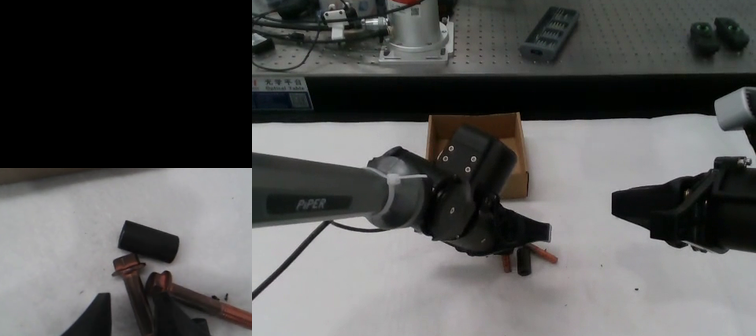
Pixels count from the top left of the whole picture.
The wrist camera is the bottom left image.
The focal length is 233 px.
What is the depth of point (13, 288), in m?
0.13
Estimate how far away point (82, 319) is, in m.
0.09
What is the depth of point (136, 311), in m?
0.13
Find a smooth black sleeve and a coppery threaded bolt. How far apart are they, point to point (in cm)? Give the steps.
Smooth black sleeve: pixel (148, 241), depth ≈ 13.8 cm
Coppery threaded bolt: pixel (129, 267), depth ≈ 13.5 cm
Offset across the image ≈ 1.9 cm
Depth offset = 13.8 − 13.5 = 0.3 cm
Straight-line distance = √(offset across the image² + depth offset²) = √(1.9² + 0.3²) = 1.9 cm
